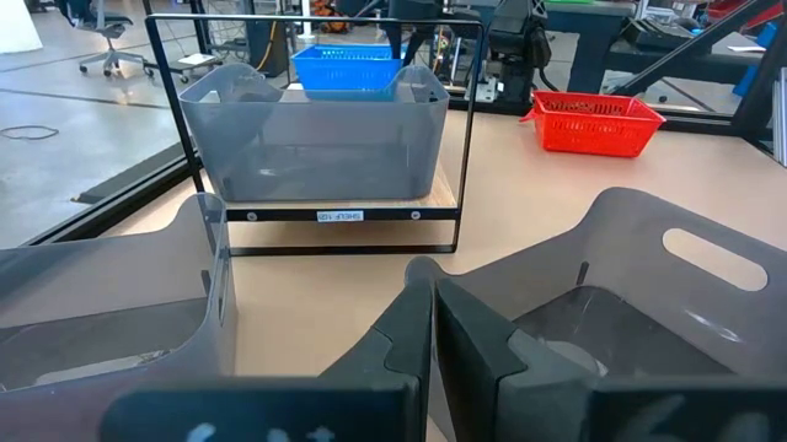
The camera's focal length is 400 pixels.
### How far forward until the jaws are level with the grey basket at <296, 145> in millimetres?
195 mm.

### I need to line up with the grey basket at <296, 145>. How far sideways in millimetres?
84 mm to the left.

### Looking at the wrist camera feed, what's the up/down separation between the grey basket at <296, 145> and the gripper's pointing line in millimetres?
11 mm up.

